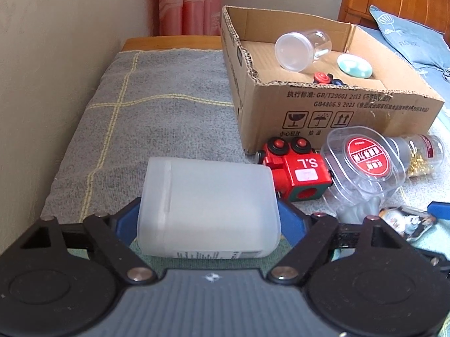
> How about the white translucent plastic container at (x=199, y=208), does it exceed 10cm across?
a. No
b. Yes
a.
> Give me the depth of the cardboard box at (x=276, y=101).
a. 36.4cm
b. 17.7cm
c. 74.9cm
b.
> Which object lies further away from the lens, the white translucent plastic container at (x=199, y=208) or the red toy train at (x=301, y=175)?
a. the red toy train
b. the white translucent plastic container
a.
